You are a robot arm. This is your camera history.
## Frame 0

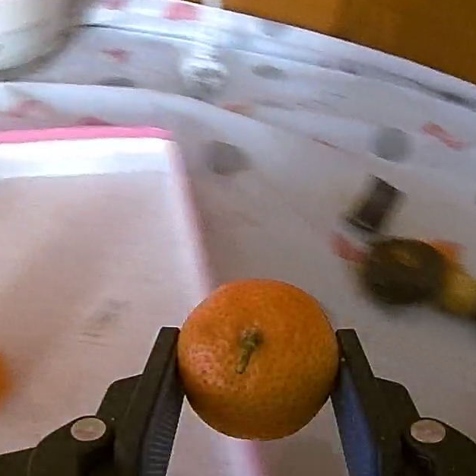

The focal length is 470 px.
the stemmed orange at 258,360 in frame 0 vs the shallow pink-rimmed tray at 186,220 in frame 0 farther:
The shallow pink-rimmed tray
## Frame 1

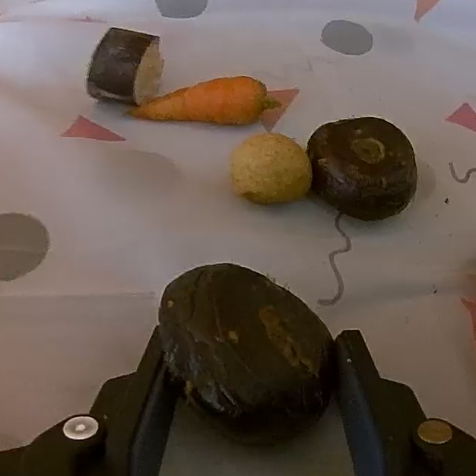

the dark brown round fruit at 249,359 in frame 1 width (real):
5 centimetres
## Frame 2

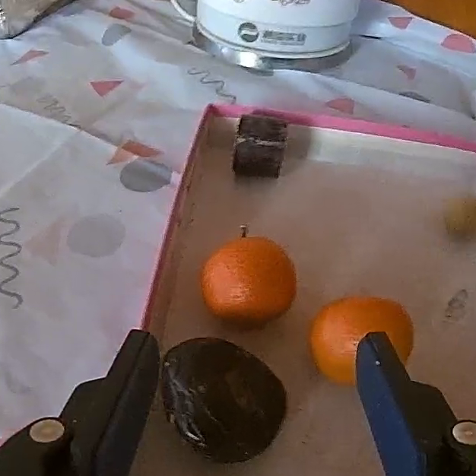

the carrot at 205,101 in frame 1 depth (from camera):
19 centimetres
